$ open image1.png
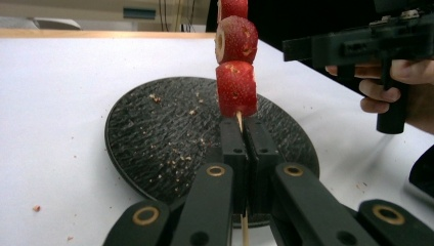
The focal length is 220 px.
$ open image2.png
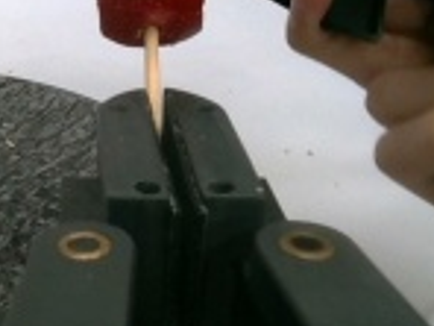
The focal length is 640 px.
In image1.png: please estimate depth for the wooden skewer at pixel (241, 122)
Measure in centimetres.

10.8 cm

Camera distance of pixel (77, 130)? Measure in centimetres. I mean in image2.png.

27.4 cm

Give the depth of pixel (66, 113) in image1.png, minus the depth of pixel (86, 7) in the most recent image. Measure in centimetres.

-21.3 cm

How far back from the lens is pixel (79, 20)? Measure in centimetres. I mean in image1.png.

125.0 cm

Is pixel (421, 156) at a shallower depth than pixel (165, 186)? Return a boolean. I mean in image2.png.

false

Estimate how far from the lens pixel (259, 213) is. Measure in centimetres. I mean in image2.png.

8.2 cm

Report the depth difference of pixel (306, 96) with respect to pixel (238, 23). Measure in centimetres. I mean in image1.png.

29.3 cm

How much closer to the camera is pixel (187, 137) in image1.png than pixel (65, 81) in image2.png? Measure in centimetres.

11.8 cm

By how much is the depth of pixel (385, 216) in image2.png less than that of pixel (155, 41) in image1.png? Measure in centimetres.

7.9 cm

